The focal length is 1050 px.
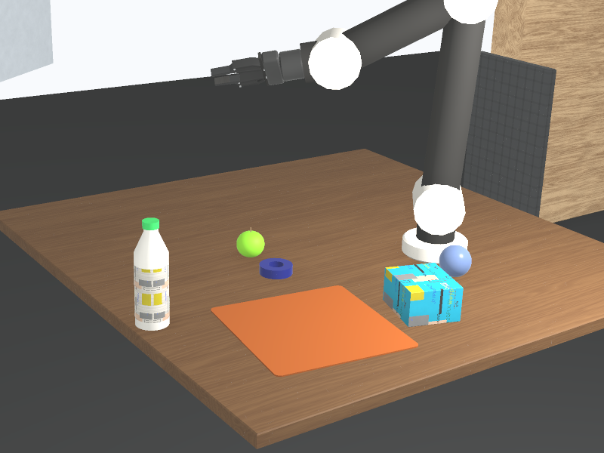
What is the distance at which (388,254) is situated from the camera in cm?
226.5

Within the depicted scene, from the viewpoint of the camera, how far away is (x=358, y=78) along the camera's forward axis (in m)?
6.943

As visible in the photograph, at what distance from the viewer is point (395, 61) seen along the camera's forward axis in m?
7.534

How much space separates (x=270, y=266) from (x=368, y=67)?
17.501ft

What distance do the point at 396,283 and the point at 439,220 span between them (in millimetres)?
286

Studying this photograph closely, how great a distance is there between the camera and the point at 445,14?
2075 mm

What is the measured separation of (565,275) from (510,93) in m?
1.867

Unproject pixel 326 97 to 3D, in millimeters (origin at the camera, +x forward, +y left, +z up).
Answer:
(6406, -150, 789)

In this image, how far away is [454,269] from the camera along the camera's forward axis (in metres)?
2.127

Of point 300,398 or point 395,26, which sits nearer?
point 300,398

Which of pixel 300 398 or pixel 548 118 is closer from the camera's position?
pixel 300 398

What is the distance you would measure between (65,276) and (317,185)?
0.816m

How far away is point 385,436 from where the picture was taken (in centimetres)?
278.6

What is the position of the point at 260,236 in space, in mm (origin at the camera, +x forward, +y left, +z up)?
(2211, 87, -22)

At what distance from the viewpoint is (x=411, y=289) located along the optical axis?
1920mm

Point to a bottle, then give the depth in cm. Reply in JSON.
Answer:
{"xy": [151, 278], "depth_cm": 184.6}

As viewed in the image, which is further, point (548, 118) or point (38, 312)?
point (548, 118)

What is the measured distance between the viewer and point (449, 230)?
2.206 meters
